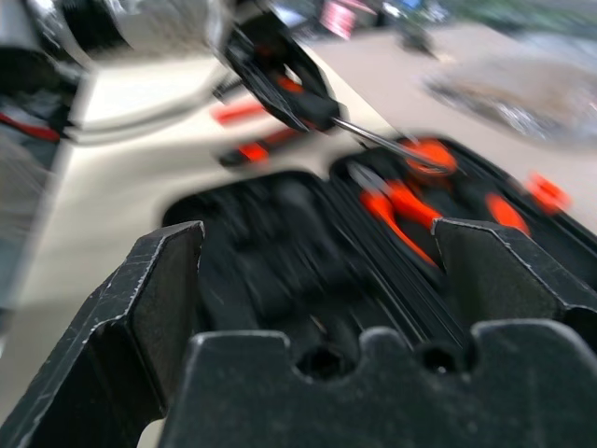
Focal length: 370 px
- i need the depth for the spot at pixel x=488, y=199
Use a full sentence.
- Along the camera's viewing axis, the spot at pixel x=488, y=199 is 297 millimetres out.
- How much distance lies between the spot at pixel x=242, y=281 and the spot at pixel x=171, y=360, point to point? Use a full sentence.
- The real-world distance between the spot at pixel x=242, y=281 and the spot at pixel x=171, y=360 is approximately 204 millimetres.
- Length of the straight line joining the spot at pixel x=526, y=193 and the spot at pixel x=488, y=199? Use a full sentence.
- A string stretched from the spot at pixel x=526, y=193 to the spot at pixel x=488, y=199 would measure 35 millimetres.
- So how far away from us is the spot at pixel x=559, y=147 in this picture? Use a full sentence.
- As far as I can tell, the spot at pixel x=559, y=147 is 421 millimetres from the camera.
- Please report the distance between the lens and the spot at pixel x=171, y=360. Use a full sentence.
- The depth of the spot at pixel x=171, y=360 is 68 millimetres.
